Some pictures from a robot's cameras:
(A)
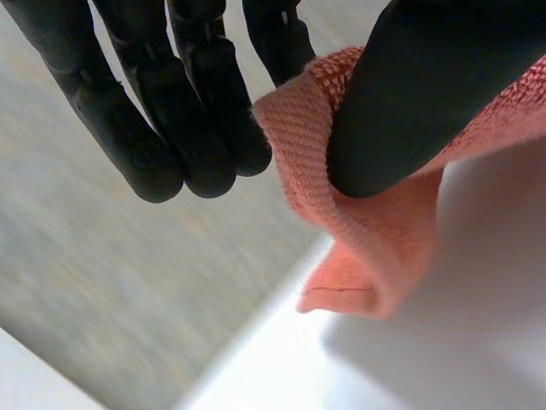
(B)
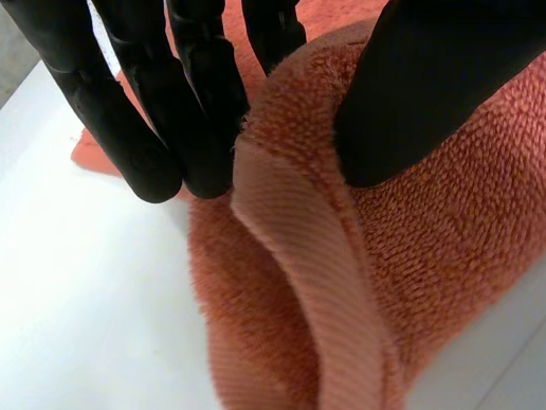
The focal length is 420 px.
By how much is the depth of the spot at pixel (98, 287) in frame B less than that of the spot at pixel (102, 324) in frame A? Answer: 33.1 centimetres
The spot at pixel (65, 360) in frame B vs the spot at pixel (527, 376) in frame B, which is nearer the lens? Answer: The spot at pixel (527, 376) in frame B
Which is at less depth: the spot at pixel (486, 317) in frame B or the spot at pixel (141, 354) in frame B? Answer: The spot at pixel (486, 317) in frame B
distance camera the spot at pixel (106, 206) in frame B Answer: 24.2 centimetres
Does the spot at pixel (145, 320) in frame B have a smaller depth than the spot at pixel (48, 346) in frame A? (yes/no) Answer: Yes
